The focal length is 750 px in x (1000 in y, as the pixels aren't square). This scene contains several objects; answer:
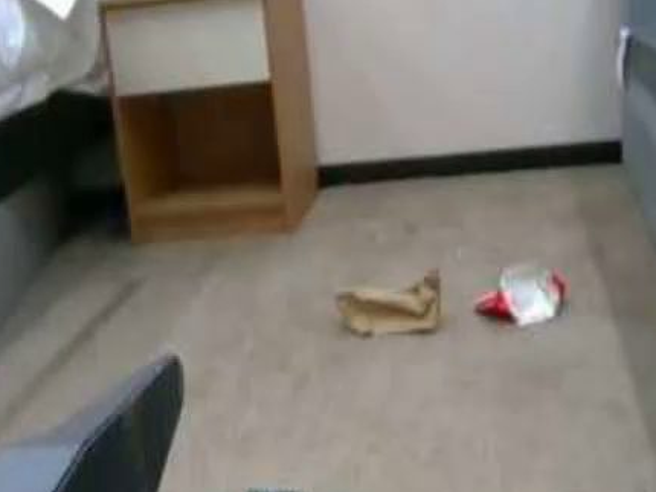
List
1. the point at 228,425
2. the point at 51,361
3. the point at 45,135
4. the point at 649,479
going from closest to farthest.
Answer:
1. the point at 649,479
2. the point at 228,425
3. the point at 51,361
4. the point at 45,135

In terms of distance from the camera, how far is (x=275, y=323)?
1390mm

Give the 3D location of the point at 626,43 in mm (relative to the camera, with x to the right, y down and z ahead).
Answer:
(612, -312, 1489)

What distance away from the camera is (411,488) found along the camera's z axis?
0.911 meters

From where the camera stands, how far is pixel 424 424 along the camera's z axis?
3.362 ft

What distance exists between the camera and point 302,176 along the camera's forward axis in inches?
76.25

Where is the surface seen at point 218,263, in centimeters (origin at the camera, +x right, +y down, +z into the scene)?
(-23.3, 3.0, 170.3)

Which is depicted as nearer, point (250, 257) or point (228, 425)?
point (228, 425)

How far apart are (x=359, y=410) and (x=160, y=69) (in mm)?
929

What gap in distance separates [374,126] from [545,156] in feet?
1.513

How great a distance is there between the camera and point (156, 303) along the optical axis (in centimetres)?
156.1

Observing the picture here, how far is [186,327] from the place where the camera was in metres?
1.435

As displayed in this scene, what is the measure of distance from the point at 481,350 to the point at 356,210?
755mm

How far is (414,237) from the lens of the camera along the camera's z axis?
165.8cm

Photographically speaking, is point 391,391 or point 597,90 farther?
point 597,90

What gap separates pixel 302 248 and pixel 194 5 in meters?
0.464

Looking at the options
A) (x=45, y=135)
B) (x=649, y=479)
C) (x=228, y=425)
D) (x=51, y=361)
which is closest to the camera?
(x=649, y=479)

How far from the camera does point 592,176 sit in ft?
6.104

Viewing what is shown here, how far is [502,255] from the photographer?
1497mm

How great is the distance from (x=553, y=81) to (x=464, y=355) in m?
0.940

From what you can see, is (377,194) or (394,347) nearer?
(394,347)

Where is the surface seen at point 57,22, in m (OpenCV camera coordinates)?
(-0.531, -0.333, 1.587)

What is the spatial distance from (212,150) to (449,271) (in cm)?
85.0
